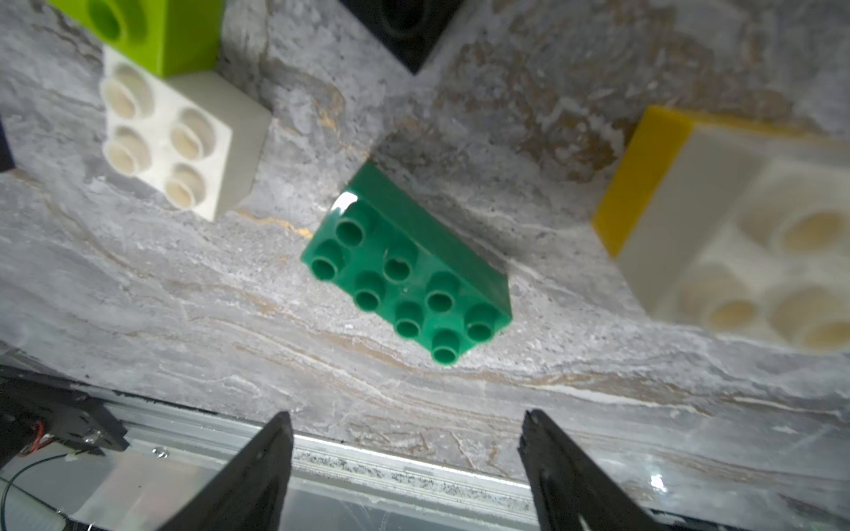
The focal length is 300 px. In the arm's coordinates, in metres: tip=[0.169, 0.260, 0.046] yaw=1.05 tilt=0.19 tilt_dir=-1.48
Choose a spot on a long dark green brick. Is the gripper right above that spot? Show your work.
Long dark green brick: pixel (407, 275)
Spot straight below the gripper: (429, 330)
Gap right in the picture ≈ -0.005 m
Gap up in the picture ≈ 0.045 m
Picture right, in the arm's axes = (cos(yaw), sin(yaw)) = (cos(1.05), sin(1.05)) = (0.498, 0.867)
Picture up, in the arm's axes = (-sin(yaw), cos(yaw)) = (-0.867, 0.498)
Move = gap right × picture right + gap up × picture up = -0.005 × (0.498, 0.867) + 0.045 × (-0.867, 0.498) = (-0.042, 0.018) m
Goal = tip + move = (0.169, 0.260) + (-0.042, 0.018) = (0.127, 0.278) m
Distance to move = √((-0.042)² + 0.018²) = 0.046 m
Lined up (within 0.02 m)? 0.046 ≥ 0.02, so no
